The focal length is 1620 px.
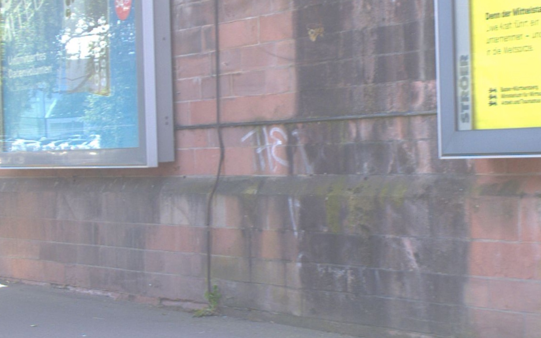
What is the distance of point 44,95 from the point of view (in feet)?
53.9

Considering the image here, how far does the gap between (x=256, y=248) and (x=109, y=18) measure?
3080 millimetres

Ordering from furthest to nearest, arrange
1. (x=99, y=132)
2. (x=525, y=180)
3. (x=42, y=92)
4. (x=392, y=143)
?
(x=42, y=92)
(x=99, y=132)
(x=392, y=143)
(x=525, y=180)

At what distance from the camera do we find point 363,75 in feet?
39.3

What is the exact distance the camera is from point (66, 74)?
15992mm

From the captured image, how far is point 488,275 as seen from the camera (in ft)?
35.1

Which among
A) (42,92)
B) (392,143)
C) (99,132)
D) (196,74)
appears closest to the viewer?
(392,143)

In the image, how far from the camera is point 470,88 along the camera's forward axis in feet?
34.5

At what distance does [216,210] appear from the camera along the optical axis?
13854 millimetres

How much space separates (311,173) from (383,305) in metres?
1.45

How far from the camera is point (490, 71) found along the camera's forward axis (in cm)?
1034

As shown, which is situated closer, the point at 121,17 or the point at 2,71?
the point at 121,17

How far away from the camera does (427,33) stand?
10839 millimetres

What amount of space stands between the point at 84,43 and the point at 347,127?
4.12 meters

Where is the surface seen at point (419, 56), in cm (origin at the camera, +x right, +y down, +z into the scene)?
(99, -74, 1087)

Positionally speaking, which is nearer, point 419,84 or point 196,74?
point 419,84

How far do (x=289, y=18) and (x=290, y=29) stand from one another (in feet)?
0.30

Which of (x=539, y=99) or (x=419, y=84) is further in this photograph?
(x=419, y=84)

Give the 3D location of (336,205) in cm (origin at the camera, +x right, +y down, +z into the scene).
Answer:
(49, 27, 1223)

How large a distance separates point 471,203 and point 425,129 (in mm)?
580

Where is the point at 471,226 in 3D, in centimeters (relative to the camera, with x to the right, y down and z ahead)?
(134, 38, 1087)

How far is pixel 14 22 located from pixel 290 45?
518 cm

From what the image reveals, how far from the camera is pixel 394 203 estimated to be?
11626mm
